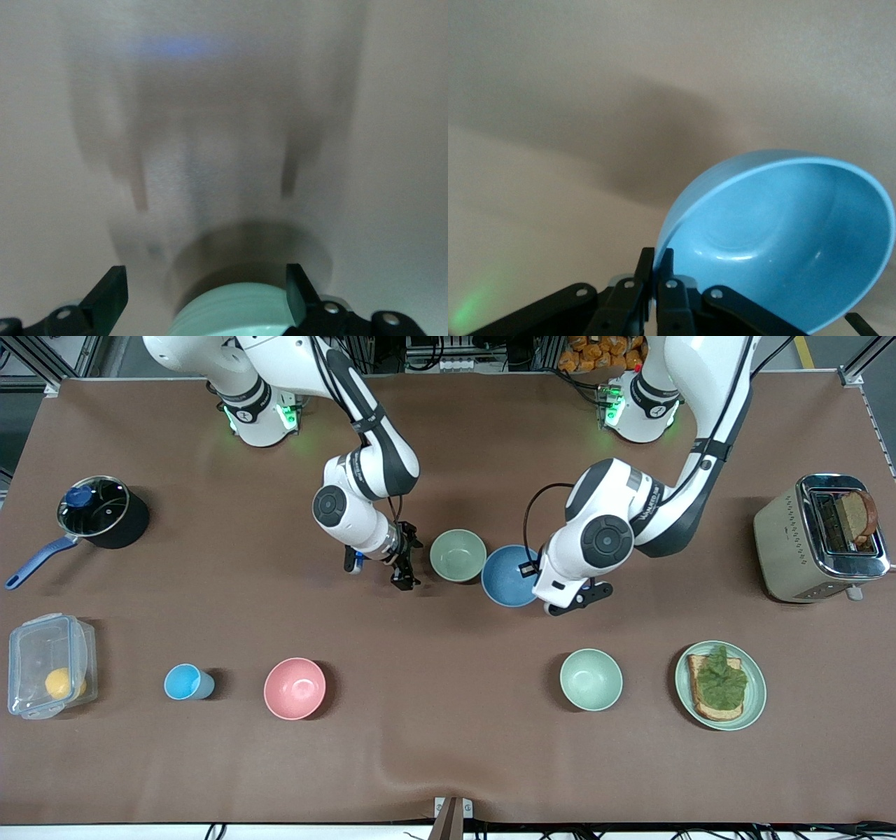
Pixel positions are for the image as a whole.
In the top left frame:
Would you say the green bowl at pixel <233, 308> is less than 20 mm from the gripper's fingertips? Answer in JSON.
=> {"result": false}
